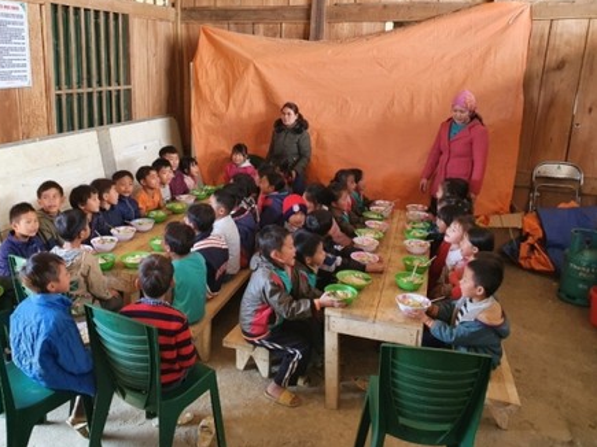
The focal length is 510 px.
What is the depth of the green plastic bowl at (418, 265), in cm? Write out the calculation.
Endpoints: (403, 263), (429, 263)
True span ~ 18.6 cm
Apparent span = 429 - 403 = 26 px
Distance from the camera = focal length * true span / apparent span = 510 * 18.6 / 26 = 364.8 cm
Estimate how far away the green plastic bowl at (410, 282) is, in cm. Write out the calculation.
Endpoints: (394, 281), (423, 281)
True span ~ 18.4 cm
Apparent span = 423 - 394 = 29 px
Distance from the camera = focal length * true span / apparent span = 510 * 18.4 / 29 = 323.6 cm
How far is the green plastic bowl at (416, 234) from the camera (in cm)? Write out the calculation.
Endpoints: (405, 233), (428, 234)
True span ~ 19.4 cm
Apparent span = sqrt((428 - 405)**2 + (234 - 233)**2) = 23 px
Distance from the camera = focal length * true span / apparent span = 510 * 19.4 / 23 = 430.2 cm
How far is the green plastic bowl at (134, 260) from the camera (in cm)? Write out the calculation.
Endpoints: (122, 255), (148, 255)
True span ~ 18.2 cm
Apparent span = 148 - 122 = 26 px
Distance from the camera = focal length * true span / apparent span = 510 * 18.2 / 26 = 357.0 cm
